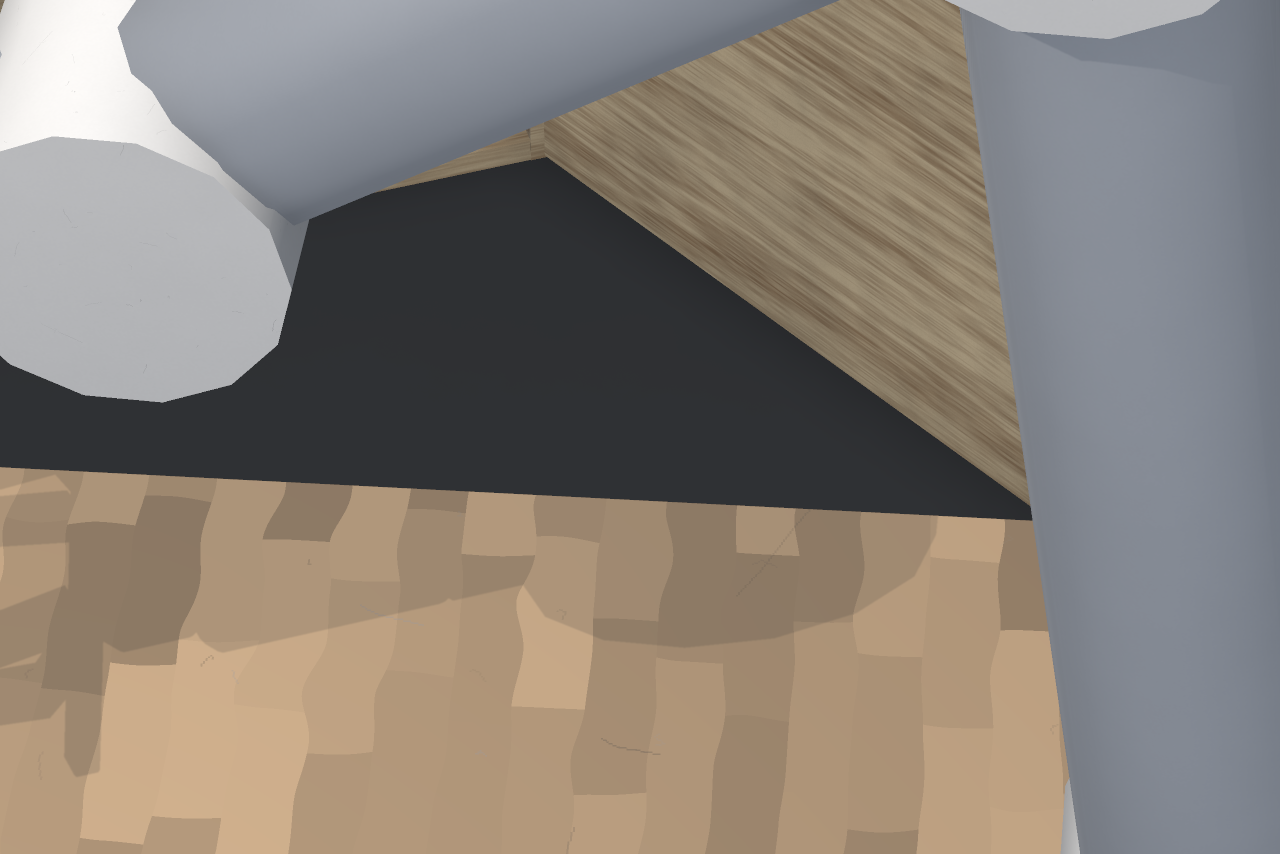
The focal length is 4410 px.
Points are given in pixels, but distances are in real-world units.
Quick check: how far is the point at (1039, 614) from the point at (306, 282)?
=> about 3.7 feet
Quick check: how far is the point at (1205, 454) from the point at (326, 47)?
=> about 0.7 feet
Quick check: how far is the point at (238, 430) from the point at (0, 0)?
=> about 1.2 feet
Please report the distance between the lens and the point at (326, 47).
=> about 3.3 feet
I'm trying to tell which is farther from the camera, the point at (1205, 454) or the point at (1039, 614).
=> the point at (1039, 614)
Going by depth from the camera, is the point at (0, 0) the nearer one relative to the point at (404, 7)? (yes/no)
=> no
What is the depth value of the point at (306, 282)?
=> about 8.3 feet
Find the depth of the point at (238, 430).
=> about 8.1 feet
